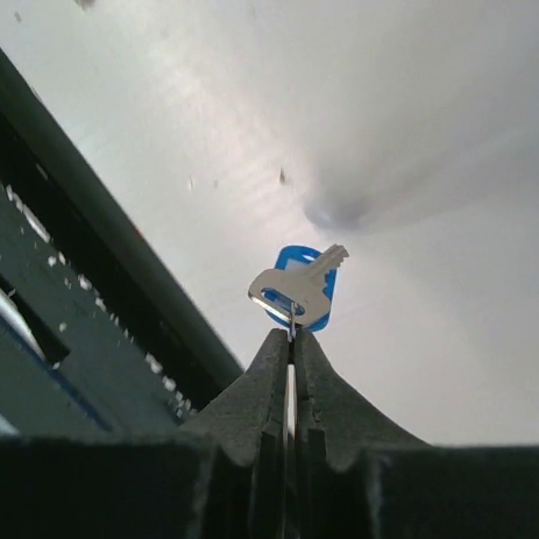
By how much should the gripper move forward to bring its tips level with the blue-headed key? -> 0.6 inches
